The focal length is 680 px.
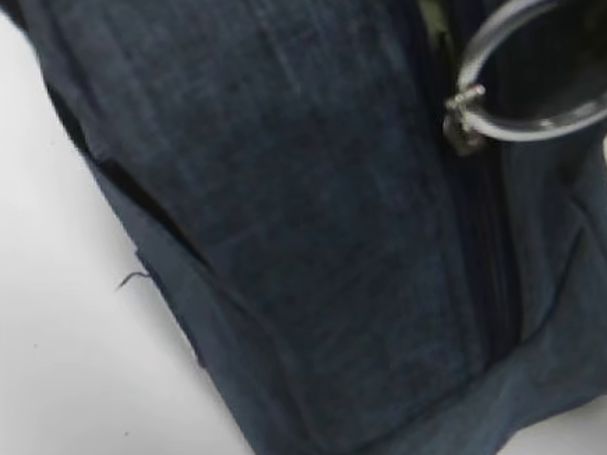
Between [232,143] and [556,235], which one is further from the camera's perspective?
[556,235]

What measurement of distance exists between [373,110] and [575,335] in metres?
0.099

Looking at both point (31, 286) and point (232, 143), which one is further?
point (31, 286)

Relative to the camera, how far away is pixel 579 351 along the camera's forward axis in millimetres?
180

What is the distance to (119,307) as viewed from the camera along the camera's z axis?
11.40 inches

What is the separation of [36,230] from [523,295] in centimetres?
24.8

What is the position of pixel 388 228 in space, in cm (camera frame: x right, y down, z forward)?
(1.4, 0.0, 11.5)

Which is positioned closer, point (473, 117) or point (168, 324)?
point (473, 117)

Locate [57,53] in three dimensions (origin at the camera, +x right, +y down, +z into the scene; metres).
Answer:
(-0.035, -0.025, 0.097)

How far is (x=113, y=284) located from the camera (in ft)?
0.976

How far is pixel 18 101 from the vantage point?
38.4 cm

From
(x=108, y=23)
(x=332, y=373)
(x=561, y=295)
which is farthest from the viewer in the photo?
(x=561, y=295)

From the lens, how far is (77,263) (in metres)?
0.308

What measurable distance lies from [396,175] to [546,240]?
0.166 feet

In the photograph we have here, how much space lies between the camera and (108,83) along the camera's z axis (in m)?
0.095

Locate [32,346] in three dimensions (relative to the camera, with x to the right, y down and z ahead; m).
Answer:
(-0.110, 0.048, 0.286)

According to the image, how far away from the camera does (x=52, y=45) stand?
3.84 inches

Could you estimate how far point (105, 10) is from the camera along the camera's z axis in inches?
3.77

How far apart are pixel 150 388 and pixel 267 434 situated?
0.325 ft

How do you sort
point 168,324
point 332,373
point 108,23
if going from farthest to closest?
point 168,324 → point 332,373 → point 108,23

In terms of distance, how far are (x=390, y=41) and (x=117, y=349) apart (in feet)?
0.688

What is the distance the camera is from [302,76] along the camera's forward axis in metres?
0.100

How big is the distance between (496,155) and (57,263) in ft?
0.787
